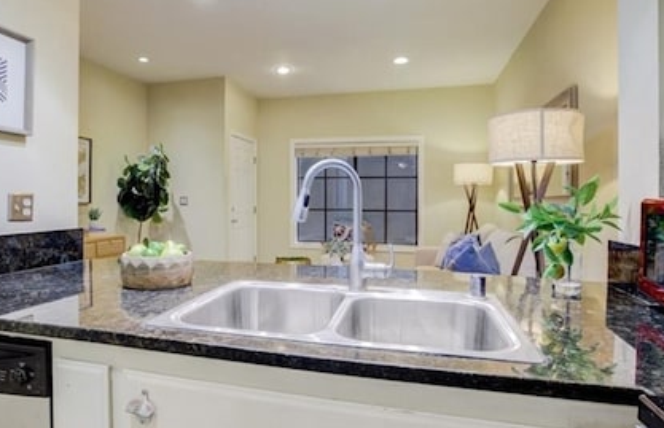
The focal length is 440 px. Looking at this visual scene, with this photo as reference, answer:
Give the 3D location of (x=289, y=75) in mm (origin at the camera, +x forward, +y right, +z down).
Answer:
(4760, -501, -1555)

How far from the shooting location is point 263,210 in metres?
5.95

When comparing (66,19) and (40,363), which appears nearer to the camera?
(40,363)

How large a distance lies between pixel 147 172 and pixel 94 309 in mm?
3469

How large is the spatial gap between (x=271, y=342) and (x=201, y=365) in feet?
0.53

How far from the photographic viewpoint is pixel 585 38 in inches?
97.0

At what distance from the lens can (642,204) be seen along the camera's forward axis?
135cm

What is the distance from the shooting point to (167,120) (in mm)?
4867

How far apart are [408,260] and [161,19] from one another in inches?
155

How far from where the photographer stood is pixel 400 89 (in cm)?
557

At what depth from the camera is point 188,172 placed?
4.82 m

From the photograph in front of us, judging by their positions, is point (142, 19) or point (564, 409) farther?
point (142, 19)

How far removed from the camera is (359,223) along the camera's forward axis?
144 cm

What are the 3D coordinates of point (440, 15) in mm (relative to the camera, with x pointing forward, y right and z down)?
(3256, 781, -1480)

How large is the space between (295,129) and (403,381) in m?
5.27

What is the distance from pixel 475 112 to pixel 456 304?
4592 mm

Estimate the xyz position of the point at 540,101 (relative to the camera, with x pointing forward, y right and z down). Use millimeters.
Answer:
(3363, 1505, -842)

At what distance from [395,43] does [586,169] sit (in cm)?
199

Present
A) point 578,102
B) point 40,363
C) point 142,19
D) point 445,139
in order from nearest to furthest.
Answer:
point 40,363 < point 578,102 < point 142,19 < point 445,139

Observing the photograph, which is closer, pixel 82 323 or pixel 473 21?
pixel 82 323

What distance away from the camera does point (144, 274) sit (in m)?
1.35

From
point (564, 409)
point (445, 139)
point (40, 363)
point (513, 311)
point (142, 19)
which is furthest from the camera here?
point (445, 139)

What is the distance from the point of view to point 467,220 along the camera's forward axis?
5.37 meters
